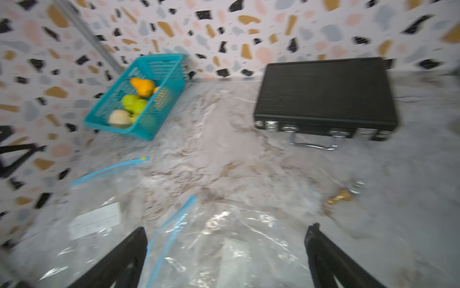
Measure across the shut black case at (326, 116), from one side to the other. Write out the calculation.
Physical span ≈ 22.7 cm
Edges: (323, 60), (328, 150)
Apparent span = √((328 - 323)² + (150 - 60)²) = 90 px
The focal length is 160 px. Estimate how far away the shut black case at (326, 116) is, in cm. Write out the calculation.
Depth = focal length · physical span / apparent span = 160 · 22.7 / 90 = 40.4 cm
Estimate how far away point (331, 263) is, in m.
0.07
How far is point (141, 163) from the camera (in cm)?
51.7
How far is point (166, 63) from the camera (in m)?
0.65
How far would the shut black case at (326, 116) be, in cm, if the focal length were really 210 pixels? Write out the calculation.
Depth = focal length · physical span / apparent span = 210 · 22.7 / 90 = 53.0 cm
